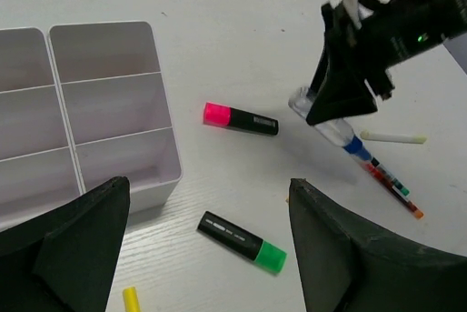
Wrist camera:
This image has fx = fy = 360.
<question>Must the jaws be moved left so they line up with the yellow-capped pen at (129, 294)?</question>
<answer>Yes</answer>
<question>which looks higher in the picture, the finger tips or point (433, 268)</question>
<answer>The finger tips</answer>
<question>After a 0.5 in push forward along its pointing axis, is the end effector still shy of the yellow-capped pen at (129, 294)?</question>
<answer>Yes</answer>
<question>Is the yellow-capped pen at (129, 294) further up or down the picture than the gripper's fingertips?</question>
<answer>Down</answer>
